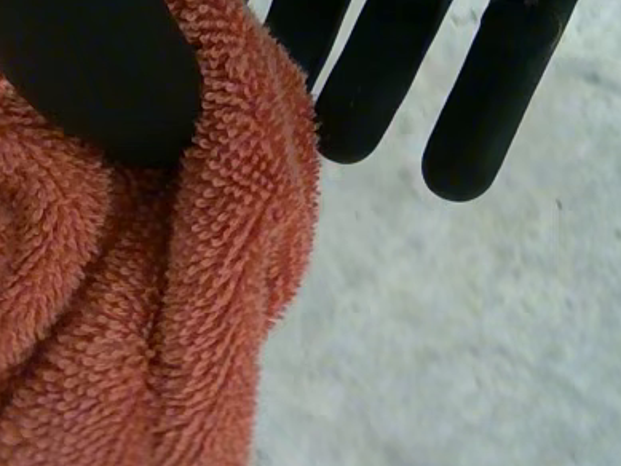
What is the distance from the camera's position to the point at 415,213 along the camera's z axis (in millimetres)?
634

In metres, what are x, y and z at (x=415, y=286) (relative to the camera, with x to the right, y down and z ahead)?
(0.102, 0.051, 0.632)

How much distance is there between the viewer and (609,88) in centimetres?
59.5

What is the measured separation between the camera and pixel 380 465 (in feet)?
2.09

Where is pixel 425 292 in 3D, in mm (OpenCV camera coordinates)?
(111, 57, 630)

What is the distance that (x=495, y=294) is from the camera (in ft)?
2.02

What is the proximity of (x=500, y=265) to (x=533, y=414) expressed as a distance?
5.39 inches

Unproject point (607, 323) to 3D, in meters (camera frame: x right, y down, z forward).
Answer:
(0.265, 0.079, 0.591)

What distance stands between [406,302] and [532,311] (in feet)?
0.38

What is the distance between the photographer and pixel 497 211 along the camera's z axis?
24.26 inches

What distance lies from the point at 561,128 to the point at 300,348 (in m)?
0.33

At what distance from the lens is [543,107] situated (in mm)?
612

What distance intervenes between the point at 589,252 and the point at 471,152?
20.46 inches

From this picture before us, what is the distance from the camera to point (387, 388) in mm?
637

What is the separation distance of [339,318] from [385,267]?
0.230 feet

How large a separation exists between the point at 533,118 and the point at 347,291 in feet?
0.81

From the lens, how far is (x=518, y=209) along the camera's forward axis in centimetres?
61.1

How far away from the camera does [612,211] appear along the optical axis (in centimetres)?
59.1
